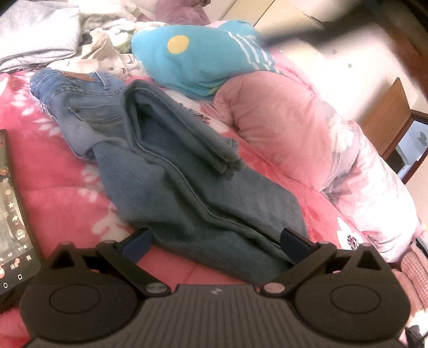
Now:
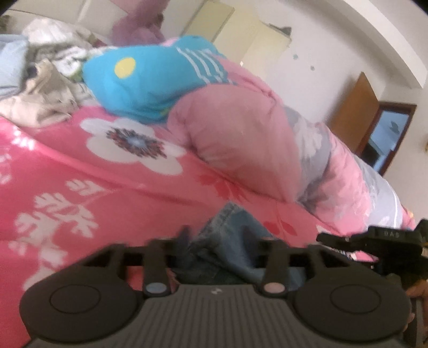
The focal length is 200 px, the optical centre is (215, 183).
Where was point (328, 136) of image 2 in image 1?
[359, 135]
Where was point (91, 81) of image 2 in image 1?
[140, 53]
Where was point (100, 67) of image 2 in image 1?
[152, 41]
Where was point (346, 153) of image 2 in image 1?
[373, 154]
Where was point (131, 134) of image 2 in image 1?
[180, 107]
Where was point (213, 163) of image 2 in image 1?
[253, 144]
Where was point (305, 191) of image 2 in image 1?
[331, 183]
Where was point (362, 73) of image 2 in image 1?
[397, 78]
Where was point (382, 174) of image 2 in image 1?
[405, 183]
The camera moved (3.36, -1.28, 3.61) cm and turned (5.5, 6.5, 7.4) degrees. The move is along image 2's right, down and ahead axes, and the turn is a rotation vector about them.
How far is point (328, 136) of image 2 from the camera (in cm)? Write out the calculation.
Same point in image 1: (359, 135)
Lens distortion: too large to triangulate
Depth by eye ≈ 49.9 cm
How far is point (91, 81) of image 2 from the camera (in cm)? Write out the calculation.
Same point in image 1: (140, 53)
Lens distortion: too large to triangulate
Depth by eye ≈ 40.8 cm
